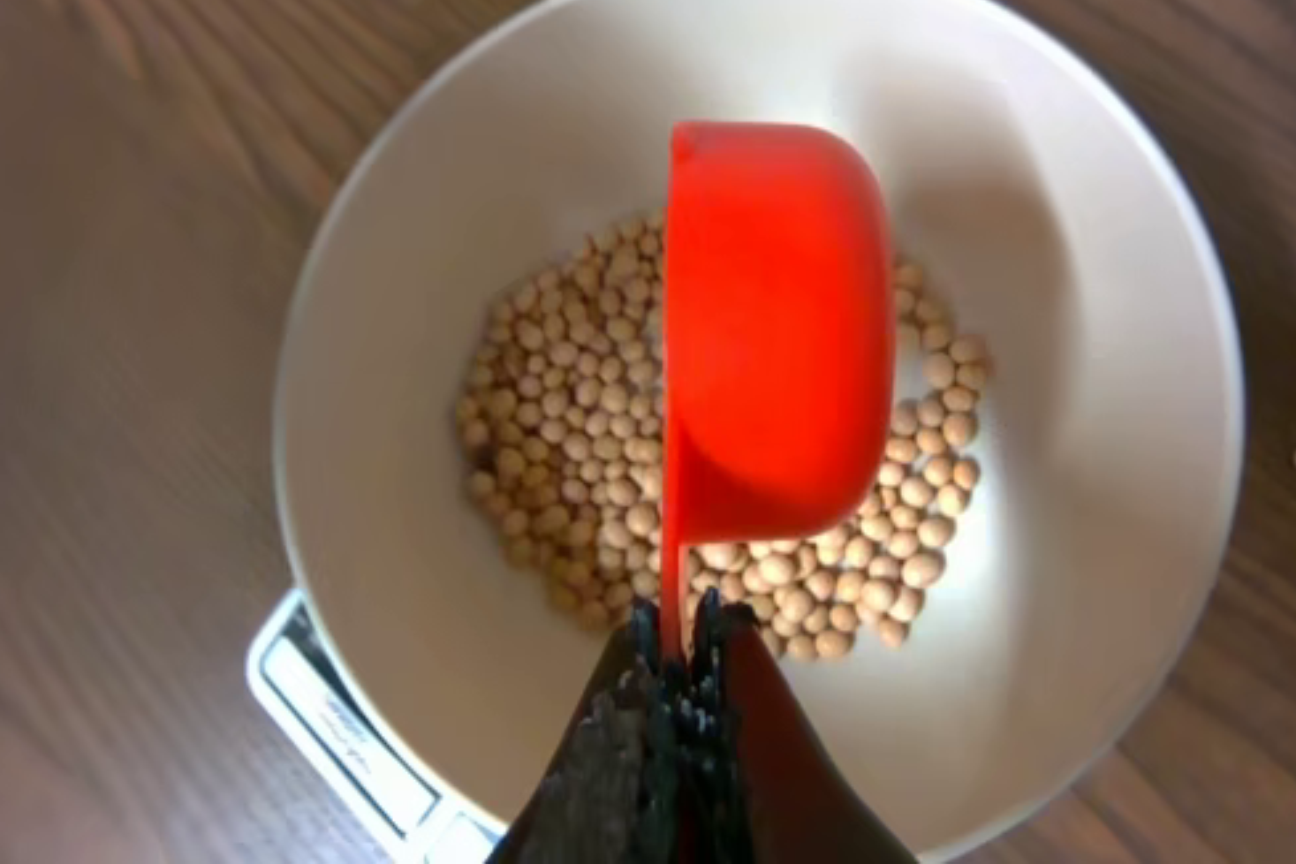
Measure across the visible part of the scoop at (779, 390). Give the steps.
True size ≈ 2.6 cm
Opposite edges: (665, 389), (888, 391)
Size in pixels = sqrt((888 - 665)^2 + (391 - 389)^2) = 223 px
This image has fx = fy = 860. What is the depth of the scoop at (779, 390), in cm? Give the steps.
Distance from the camera = focal length * true size / size in pixels = 860 * 2.6 / 223 = 10.0 cm
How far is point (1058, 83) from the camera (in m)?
0.146
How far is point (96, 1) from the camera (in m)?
0.344
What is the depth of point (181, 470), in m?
0.287
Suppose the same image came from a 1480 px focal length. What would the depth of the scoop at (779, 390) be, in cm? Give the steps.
Distance from the camera = focal length * true size / size in pixels = 1480 * 2.6 / 223 = 17.3 cm
